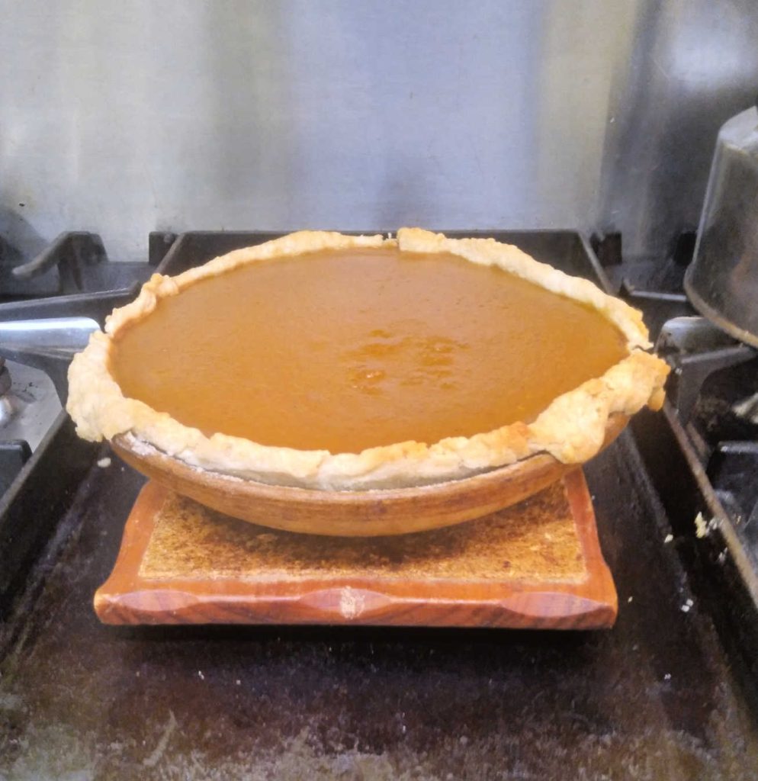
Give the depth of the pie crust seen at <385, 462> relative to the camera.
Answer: About 450 mm
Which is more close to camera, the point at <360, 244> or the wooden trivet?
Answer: The wooden trivet
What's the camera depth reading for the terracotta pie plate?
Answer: About 455 mm
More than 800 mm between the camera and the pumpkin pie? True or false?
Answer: False
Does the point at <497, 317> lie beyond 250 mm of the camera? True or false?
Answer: True
